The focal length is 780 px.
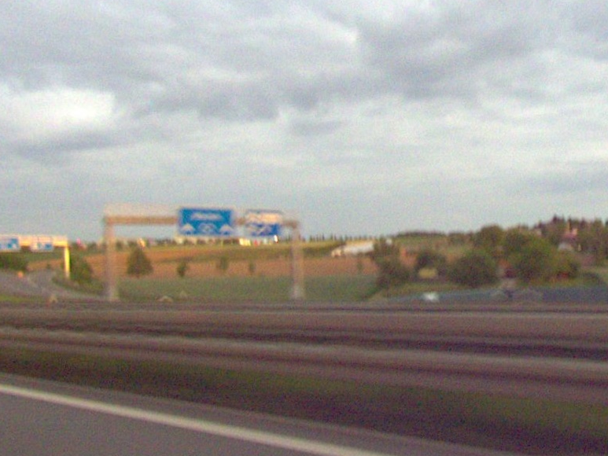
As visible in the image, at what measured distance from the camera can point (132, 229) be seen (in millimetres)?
66059

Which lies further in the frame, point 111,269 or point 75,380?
point 111,269

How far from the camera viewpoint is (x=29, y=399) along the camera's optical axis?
39.3 feet

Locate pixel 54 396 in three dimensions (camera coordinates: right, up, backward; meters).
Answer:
(-3.61, -2.45, -12.20)

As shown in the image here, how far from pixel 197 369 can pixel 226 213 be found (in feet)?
190

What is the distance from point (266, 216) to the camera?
7224 cm

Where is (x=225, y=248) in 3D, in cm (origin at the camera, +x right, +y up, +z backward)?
(-647, -177, -6953)

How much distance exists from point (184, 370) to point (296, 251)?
61843mm

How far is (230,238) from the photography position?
70.1 meters

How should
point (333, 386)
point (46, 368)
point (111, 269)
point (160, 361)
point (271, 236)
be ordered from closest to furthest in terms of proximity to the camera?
point (333, 386) → point (160, 361) → point (46, 368) → point (111, 269) → point (271, 236)

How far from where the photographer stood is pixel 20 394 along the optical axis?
41.5 feet

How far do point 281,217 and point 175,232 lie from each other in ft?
33.4

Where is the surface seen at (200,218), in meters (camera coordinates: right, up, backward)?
(-8.46, 0.67, -68.63)

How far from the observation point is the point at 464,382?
7225 mm

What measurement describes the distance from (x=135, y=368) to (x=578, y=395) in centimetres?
880

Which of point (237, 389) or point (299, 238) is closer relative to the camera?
point (237, 389)

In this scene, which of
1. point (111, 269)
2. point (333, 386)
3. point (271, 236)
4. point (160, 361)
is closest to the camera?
point (333, 386)

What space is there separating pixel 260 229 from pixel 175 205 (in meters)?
7.99

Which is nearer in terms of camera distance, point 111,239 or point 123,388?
point 123,388

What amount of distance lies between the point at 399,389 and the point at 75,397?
5090mm

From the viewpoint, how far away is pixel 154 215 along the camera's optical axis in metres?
67.0

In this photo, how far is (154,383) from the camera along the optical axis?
12.5 meters

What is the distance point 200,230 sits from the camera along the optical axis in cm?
6857
